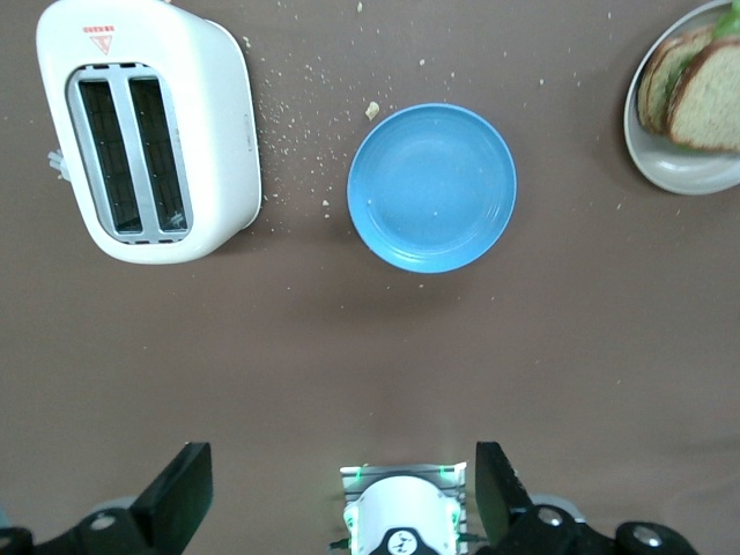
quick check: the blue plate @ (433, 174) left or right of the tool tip right
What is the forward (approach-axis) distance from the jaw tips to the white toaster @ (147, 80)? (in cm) roughly 22.3 cm
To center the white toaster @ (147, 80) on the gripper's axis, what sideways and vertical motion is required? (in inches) left by 7.0 in, up by 8.3 in
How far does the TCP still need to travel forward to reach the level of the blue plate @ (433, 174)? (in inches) roughly 15.2 in
